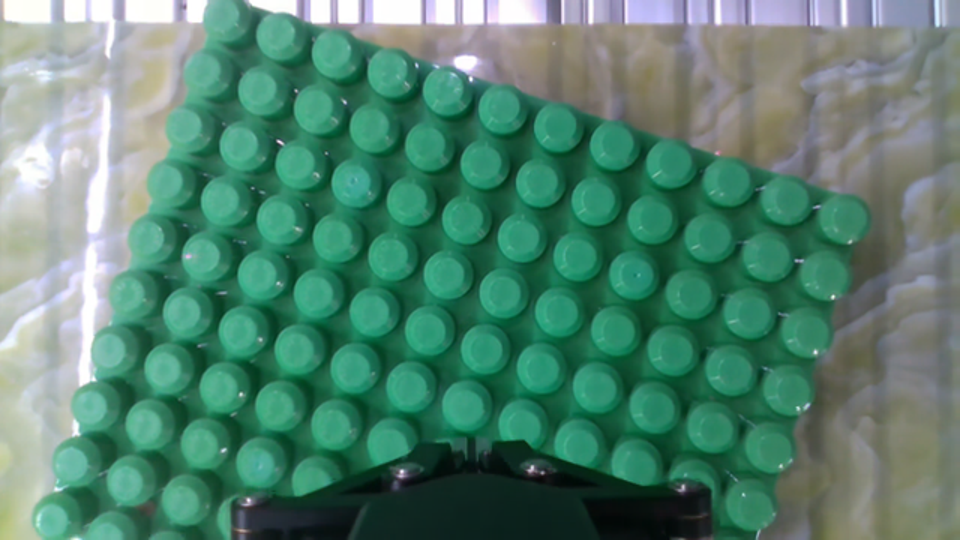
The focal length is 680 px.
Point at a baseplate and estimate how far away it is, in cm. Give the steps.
Position in the image: (444, 261)
Edges: (131, 263), (777, 474)
Size in the image = √((777 − 131)² + (474 − 263)²) = 680 px
Physical size ≈ 36.6 cm
Depth = focal length × physical size ÷ size in the image = 680 × 36.6 ÷ 680 = 36.6 cm
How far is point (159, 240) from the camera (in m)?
0.368
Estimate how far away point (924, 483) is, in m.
0.421
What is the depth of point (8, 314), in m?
0.431
